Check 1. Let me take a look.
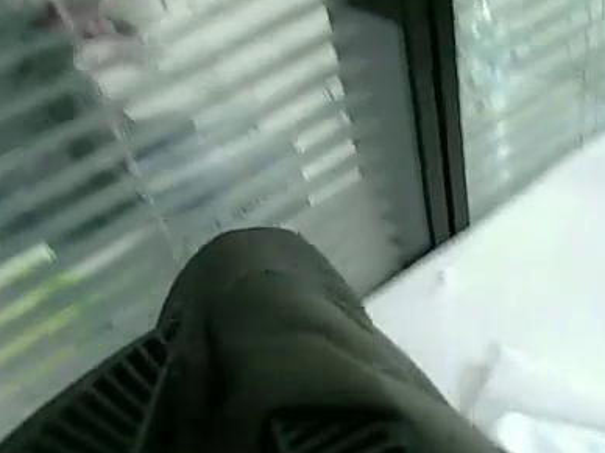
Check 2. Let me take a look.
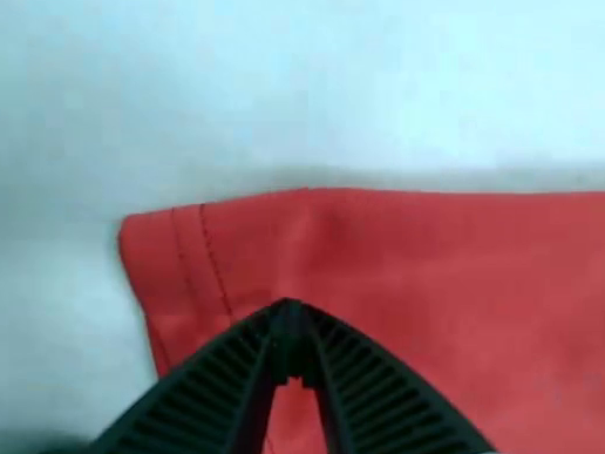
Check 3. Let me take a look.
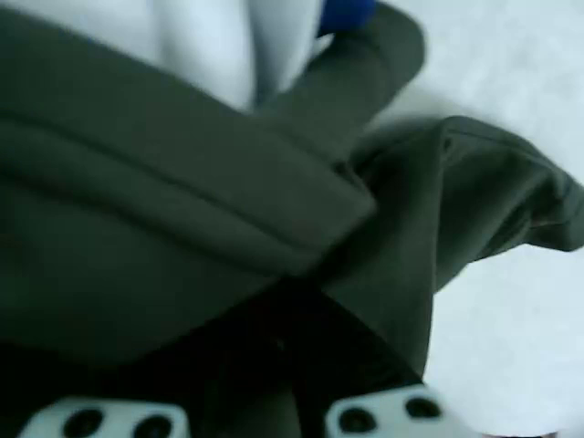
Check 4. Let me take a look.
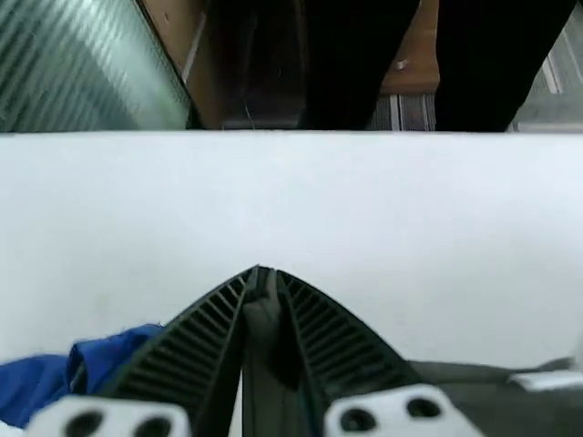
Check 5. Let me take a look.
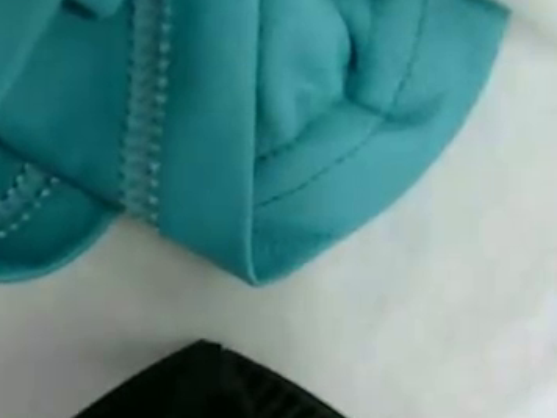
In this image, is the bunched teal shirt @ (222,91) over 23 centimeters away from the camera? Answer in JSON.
{"estimate": false}
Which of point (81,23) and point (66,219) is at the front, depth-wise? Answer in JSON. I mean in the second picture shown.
{"estimate": "point (81,23)"}
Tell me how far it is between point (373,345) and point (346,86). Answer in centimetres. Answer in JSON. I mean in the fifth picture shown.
{"estimate_cm": 4.1}
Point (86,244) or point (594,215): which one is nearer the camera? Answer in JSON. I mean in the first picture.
{"estimate": "point (86,244)"}
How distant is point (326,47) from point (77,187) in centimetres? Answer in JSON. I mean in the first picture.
{"estimate_cm": 17.2}
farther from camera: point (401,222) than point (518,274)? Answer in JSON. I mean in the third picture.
{"estimate": false}
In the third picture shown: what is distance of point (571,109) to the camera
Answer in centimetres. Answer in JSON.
{"estimate_cm": 13.1}
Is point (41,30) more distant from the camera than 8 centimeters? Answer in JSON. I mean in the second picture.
{"estimate": true}
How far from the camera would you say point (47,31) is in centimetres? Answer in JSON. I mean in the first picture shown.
{"estimate_cm": 33.4}
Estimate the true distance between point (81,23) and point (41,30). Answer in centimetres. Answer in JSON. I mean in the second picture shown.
{"estimate_cm": 0.8}
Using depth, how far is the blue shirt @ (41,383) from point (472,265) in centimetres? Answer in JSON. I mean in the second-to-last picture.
{"estimate_cm": 30.1}
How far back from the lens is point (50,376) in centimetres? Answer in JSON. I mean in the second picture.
{"estimate_cm": 15.6}
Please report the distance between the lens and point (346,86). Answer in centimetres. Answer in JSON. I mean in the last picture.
{"estimate_cm": 10.2}
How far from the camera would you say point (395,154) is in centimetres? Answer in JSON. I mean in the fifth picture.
{"estimate_cm": 10.3}
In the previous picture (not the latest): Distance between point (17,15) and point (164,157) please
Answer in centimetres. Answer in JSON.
{"estimate_cm": 52.3}
